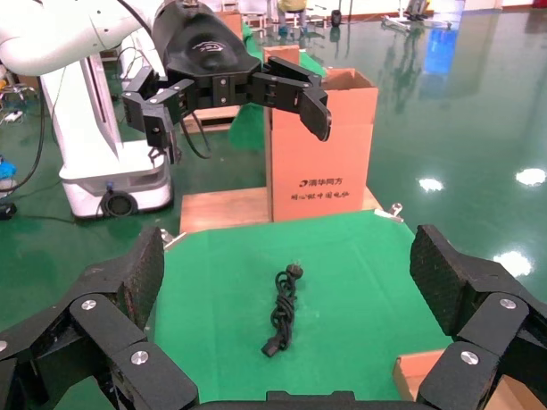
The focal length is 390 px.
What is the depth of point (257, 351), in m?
0.655
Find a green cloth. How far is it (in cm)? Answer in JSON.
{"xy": [366, 322], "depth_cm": 69.6}
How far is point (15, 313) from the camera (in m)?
1.635
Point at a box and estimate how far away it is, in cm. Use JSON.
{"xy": [316, 169], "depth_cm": 151.3}
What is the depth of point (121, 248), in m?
1.965
